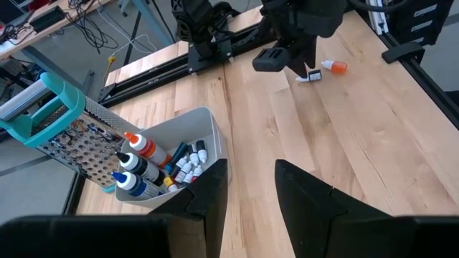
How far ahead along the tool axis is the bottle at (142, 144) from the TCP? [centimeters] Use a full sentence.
The approach-axis offset between the TCP and the bottle at (142, 144) is 29.0 centimeters.
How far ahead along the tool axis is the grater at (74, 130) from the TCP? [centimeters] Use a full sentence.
The approach-axis offset between the TCP and the grater at (74, 130) is 28.0 centimeters.
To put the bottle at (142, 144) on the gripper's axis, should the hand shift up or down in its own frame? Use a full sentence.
To aim directly at the bottle at (142, 144), the end effector must shift, in its own frame, down.
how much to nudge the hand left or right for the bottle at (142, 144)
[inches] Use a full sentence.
For the fingers to line up with the bottle at (142, 144), the hand should shift 6.8 inches to the left.
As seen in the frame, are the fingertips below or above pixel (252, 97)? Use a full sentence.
The fingertips appear below pixel (252, 97) in the frame.
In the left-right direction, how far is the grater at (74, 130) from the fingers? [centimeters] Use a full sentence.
Lining my fingers up with the grater at (74, 130) takes a sideways move of 28.5 centimeters to the left.
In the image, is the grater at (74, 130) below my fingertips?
No.
